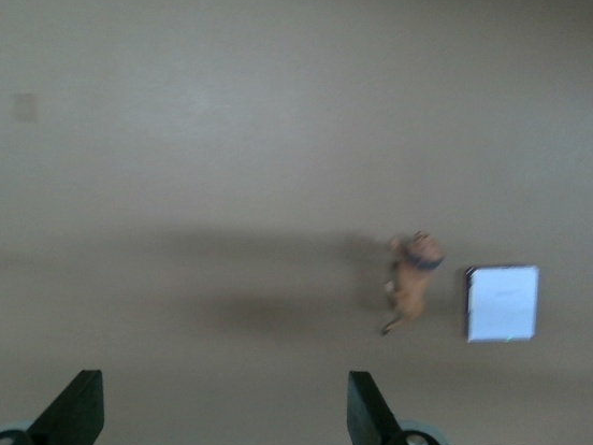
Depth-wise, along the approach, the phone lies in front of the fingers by 306 mm.
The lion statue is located 313 mm from the end effector's fingertips.
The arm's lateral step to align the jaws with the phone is 297 mm to the right.
